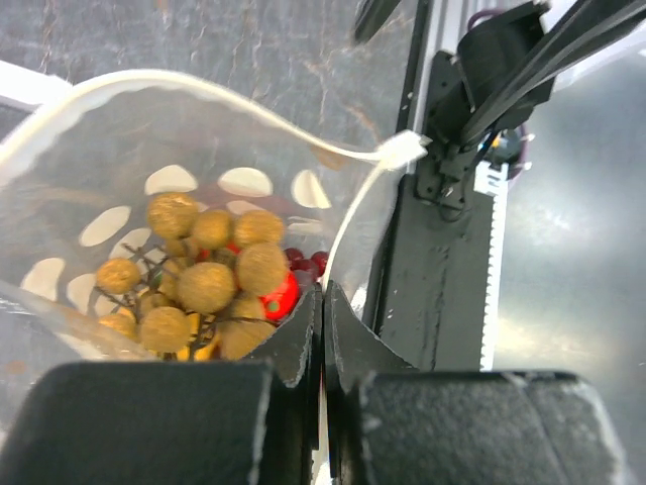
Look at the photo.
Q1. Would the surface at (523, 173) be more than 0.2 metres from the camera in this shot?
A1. Yes.

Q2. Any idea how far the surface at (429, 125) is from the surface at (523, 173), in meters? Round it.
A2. About 0.14 metres.

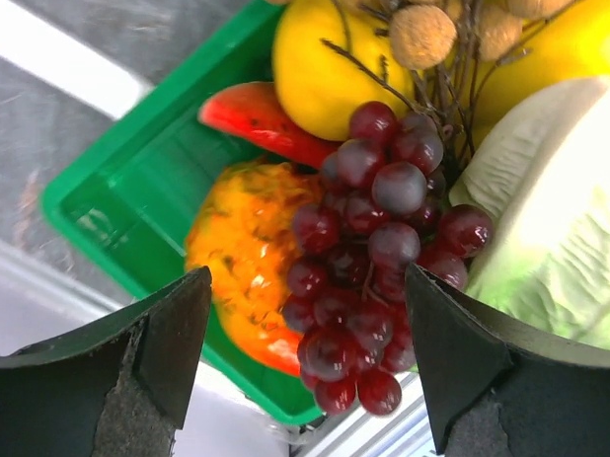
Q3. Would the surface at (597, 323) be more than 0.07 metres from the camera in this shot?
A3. Yes.

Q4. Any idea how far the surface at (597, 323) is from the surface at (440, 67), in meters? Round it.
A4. About 0.12 metres.

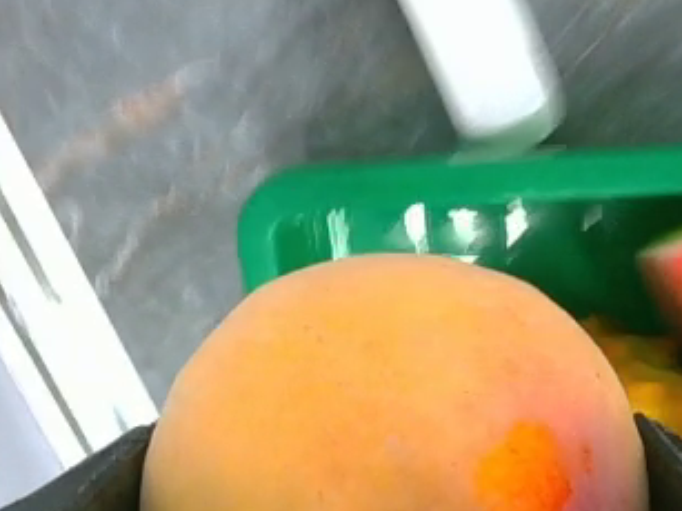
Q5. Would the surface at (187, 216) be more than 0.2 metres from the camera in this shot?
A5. Yes.

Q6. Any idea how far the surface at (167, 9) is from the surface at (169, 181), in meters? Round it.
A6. About 0.06 metres.

